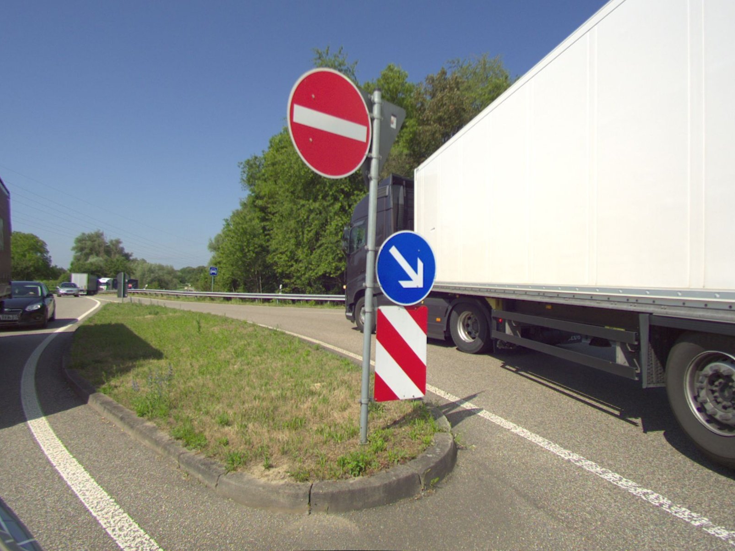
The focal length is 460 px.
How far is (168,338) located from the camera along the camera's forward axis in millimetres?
10358

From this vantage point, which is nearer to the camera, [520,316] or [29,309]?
[520,316]

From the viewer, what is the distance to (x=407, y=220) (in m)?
10.7

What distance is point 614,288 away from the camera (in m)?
4.57

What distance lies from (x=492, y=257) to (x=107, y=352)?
24.1ft

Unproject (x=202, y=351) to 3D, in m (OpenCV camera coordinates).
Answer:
(-3.13, 1.40, 8.59)

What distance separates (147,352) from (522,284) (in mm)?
6548

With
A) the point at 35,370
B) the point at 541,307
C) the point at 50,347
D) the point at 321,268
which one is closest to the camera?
the point at 541,307

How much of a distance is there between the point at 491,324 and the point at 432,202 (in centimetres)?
337

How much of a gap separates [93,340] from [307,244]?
79.5ft

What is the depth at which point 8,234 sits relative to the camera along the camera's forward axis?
10840mm

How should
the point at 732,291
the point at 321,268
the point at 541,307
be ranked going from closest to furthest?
the point at 732,291 < the point at 541,307 < the point at 321,268

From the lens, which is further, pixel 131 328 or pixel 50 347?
pixel 131 328

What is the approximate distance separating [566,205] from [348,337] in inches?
283

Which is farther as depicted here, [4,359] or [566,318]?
[4,359]

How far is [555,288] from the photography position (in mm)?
5714

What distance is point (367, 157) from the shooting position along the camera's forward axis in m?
3.69

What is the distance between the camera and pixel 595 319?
5.30 metres

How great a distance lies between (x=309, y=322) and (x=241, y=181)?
47.9m

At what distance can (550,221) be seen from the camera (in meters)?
5.65

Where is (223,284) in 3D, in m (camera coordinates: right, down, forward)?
(-14.04, 0.83, 44.22)

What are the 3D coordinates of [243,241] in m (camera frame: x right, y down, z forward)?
(-10.59, -2.84, 38.64)

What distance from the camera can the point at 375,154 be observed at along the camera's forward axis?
3.70m
